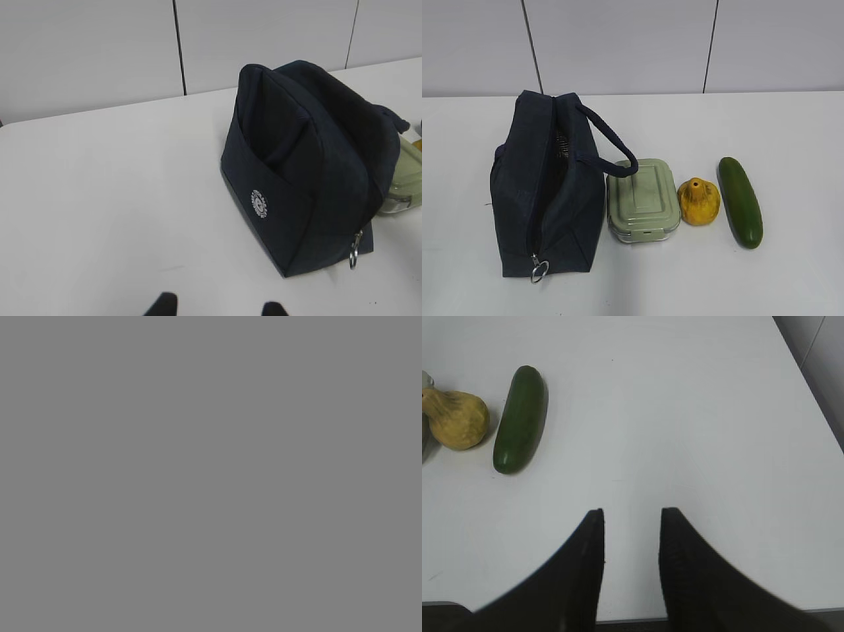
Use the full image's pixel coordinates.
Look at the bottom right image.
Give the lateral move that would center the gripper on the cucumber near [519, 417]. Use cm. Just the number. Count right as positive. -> -13.4
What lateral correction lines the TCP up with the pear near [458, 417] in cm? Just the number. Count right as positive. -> -20.0
